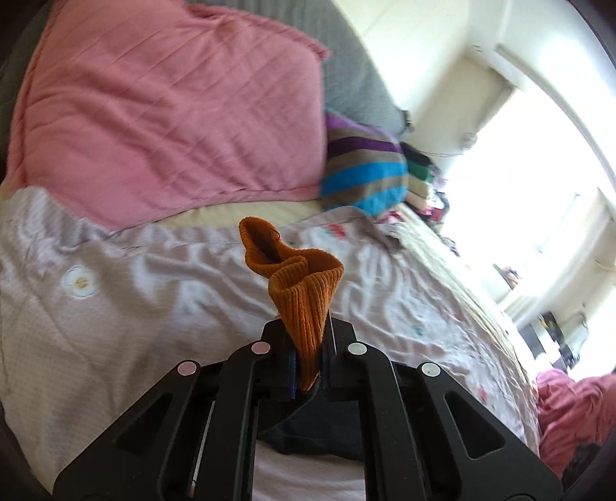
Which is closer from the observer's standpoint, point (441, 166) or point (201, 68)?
point (201, 68)

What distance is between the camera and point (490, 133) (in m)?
1.95

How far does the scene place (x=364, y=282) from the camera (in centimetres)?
40.3

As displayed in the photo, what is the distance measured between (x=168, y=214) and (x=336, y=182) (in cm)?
45.0

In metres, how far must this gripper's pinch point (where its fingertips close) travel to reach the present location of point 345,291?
0.22

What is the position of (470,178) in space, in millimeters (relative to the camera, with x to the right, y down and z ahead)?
(1929, -797, 2243)

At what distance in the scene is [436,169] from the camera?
2.21 metres

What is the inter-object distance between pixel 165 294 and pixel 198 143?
0.22 meters

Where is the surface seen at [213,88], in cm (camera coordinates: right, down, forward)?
(-14.4, -24.3, 28.5)

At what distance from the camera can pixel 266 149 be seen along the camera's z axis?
41.9 cm

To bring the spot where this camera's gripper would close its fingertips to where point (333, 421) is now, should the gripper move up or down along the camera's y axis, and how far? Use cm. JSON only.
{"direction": "down", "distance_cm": 13.0}

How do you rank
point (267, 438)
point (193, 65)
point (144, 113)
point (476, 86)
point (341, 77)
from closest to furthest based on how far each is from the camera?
point (267, 438)
point (144, 113)
point (193, 65)
point (341, 77)
point (476, 86)

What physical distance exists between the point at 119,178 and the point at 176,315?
0.16 metres

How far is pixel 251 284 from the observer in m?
0.26

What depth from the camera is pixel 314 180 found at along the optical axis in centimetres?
59.6

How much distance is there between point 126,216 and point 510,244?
10.772 ft

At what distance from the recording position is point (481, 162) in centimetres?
211.5

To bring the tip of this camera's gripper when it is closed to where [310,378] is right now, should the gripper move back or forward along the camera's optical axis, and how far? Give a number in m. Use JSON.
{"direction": "back", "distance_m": 0.051}

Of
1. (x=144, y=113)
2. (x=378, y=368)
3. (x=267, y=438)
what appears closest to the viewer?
(x=378, y=368)

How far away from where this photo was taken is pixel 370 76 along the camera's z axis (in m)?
0.82

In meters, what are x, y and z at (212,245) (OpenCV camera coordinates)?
(-0.110, -0.001, 0.260)

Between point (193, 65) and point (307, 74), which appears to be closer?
point (193, 65)

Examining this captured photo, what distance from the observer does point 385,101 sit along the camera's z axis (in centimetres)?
107.5

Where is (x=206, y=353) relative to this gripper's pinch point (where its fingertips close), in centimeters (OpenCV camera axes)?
(-8.4, 5.5, 4.1)

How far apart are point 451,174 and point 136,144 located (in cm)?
295.8

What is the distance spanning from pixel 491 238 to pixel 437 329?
2.63 m

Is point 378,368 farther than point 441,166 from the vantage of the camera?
No
